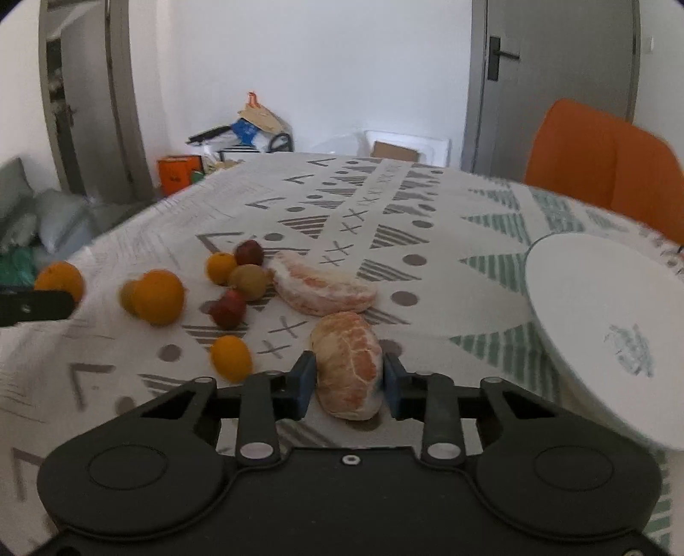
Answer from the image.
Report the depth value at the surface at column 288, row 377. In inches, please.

4.0 inches

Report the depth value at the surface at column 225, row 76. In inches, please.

66.4 inches

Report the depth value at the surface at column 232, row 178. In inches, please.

17.2 inches

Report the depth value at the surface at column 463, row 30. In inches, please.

43.6 inches

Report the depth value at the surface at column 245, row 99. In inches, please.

68.8 inches

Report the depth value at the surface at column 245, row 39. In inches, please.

58.5 inches

